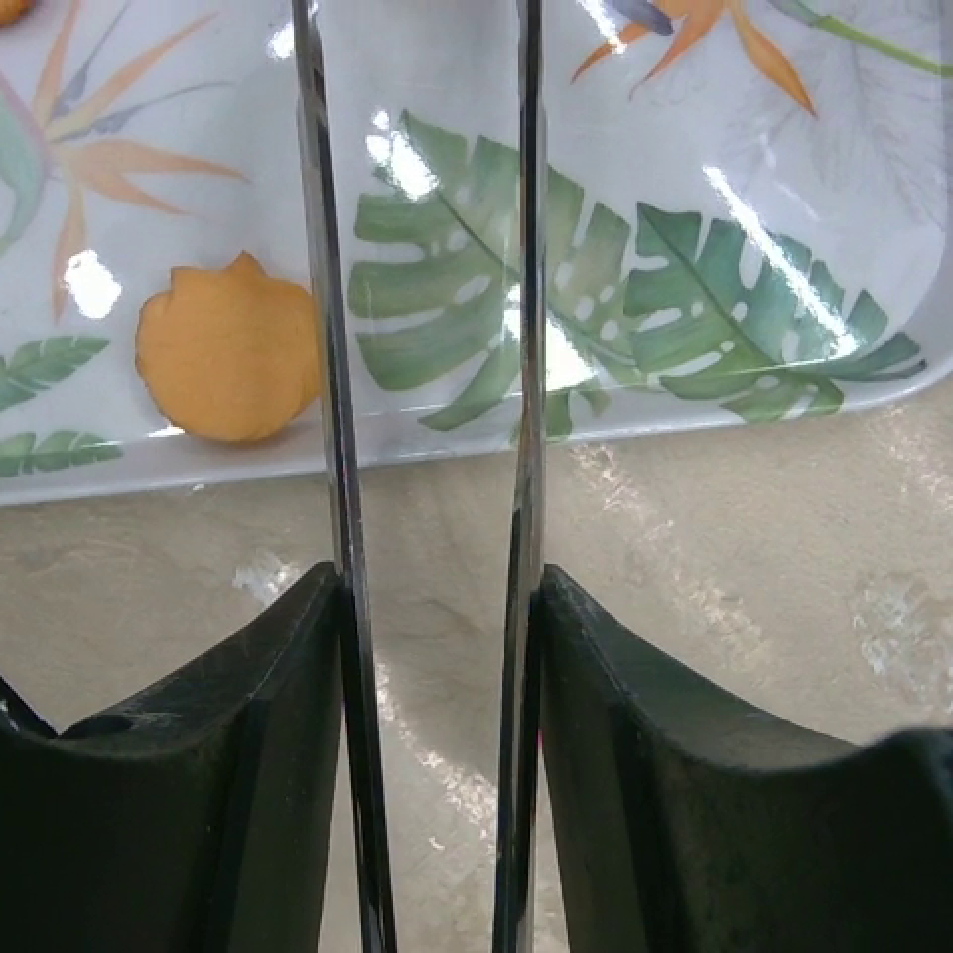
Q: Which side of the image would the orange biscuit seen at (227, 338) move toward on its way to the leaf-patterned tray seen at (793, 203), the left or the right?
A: right
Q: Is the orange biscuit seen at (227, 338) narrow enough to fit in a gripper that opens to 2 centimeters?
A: no
